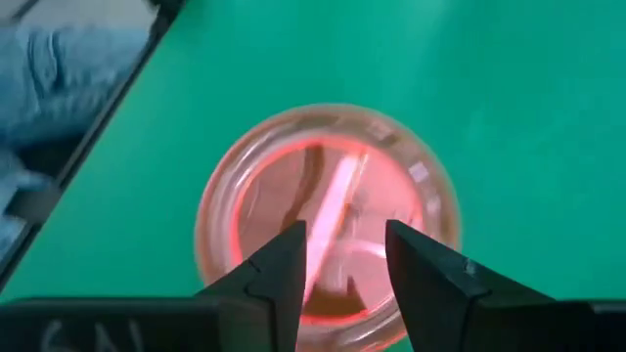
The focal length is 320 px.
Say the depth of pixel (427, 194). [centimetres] 21.0
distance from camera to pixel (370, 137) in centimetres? 23.1
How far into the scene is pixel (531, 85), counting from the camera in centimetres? 24.4
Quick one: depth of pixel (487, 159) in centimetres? 22.0
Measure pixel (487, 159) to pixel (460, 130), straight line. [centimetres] 2.8
